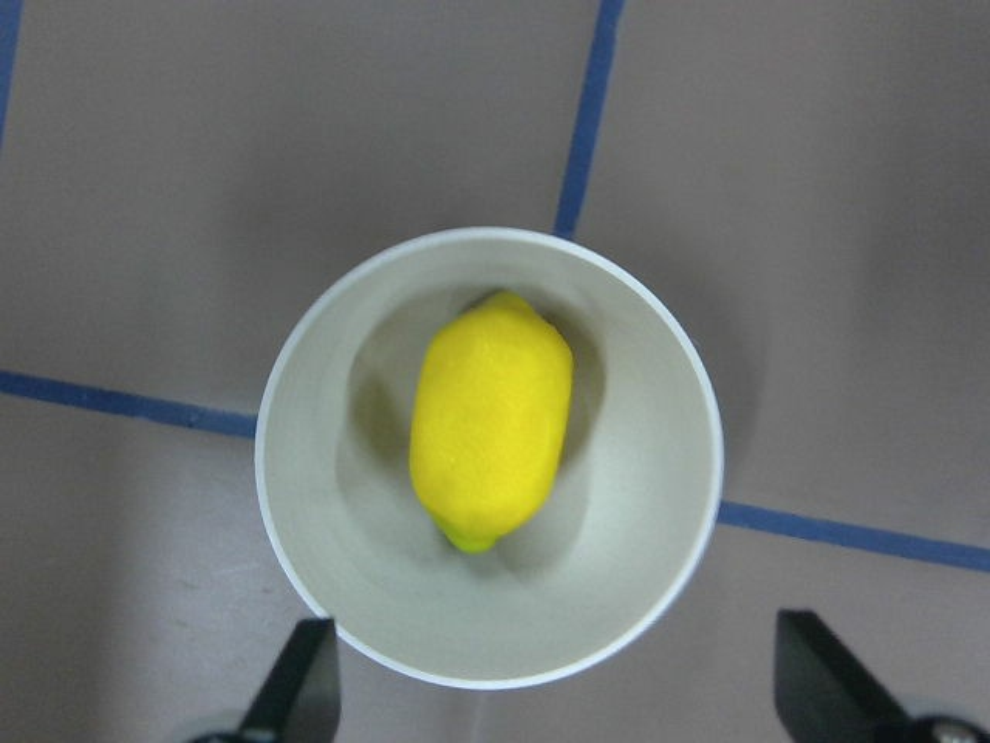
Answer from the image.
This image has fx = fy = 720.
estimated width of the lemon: 5.4 cm
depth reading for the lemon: 24.8 cm
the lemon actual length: 9.8 cm
